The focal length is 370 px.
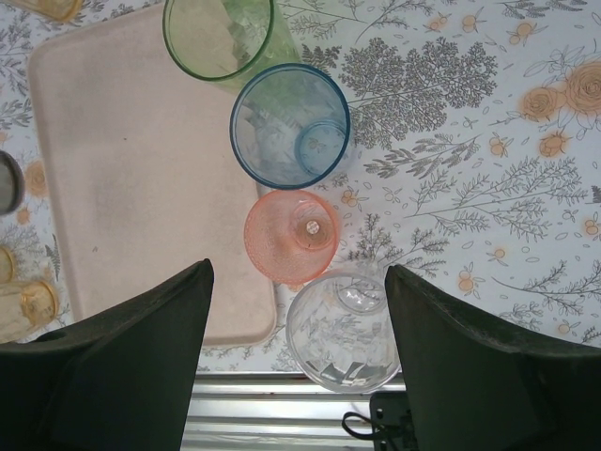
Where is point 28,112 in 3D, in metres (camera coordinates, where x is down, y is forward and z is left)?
(-0.142, 0.465, 0.348)

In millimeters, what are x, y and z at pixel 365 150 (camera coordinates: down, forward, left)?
(-73, 369, -63)

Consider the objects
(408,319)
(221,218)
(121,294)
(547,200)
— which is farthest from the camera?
(121,294)

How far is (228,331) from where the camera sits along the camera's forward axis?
1.367 ft

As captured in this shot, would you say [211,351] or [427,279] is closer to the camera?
[427,279]

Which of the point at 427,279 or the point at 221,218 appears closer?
the point at 427,279

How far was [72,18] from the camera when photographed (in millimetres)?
437

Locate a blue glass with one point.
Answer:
(291,127)

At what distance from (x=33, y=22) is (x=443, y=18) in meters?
0.480

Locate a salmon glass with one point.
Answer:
(291, 235)

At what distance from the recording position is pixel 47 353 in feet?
0.179

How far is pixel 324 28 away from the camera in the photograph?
0.369m

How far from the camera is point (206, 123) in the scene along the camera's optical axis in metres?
0.404

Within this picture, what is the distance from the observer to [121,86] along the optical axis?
42.6 cm

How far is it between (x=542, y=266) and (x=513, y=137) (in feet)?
0.401

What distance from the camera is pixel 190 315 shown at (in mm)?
121

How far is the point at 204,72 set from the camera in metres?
0.264

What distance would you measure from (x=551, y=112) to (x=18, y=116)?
0.606m

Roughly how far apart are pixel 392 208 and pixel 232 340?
9.01 inches

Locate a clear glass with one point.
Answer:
[343, 329]
